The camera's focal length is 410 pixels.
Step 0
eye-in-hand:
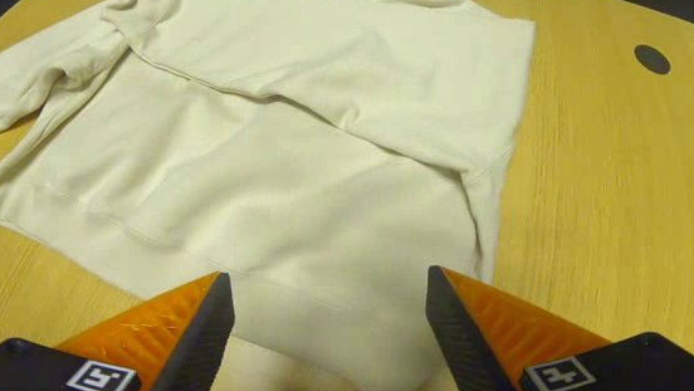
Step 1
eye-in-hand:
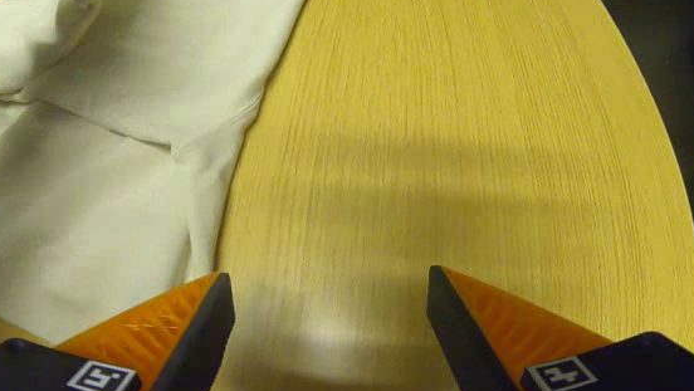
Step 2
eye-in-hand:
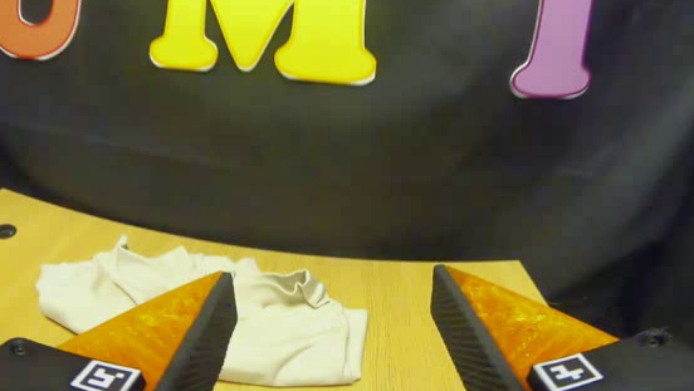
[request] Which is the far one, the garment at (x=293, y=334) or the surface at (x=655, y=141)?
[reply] The surface at (x=655, y=141)
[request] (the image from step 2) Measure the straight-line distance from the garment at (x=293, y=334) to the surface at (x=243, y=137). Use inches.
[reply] ~14 inches
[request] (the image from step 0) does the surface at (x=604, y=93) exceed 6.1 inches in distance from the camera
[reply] Yes
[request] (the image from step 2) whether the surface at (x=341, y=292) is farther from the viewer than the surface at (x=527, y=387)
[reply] Yes
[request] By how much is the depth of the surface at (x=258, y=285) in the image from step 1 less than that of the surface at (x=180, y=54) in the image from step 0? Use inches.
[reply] 5 inches
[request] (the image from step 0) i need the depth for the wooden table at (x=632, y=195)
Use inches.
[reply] ~12 inches
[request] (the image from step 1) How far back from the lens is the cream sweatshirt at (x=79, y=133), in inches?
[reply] ~11 inches
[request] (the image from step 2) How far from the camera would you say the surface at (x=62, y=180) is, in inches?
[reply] ~27 inches
